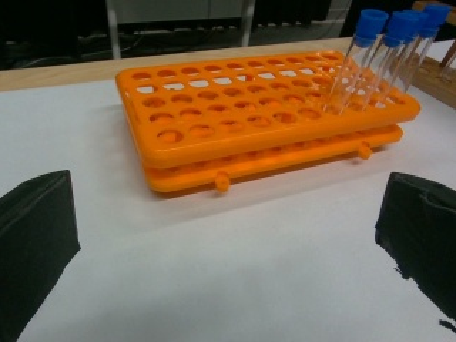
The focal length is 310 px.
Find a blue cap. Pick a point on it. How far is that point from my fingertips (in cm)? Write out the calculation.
Where the fingertips would meet: pixel (223, 192), depth ≈ 11.4 cm
Blue cap: pixel (374, 17), depth ≈ 19.2 cm
Ahead = object depth - fingertip depth = 19.2 - 11.4 = 7.8 cm
Right of the fingertips ≈ 10.1 cm
Down from the fingertips ≈ -10.4 cm
Total distance = √(ahead² + right² + down²) = √(7.8² + 10.1² + (-10.4)²) = 16.5 cm
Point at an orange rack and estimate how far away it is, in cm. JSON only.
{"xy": [228, 120], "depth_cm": 22.9}
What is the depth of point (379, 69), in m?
0.23
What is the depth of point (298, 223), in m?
0.22
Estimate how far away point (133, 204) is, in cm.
22.7
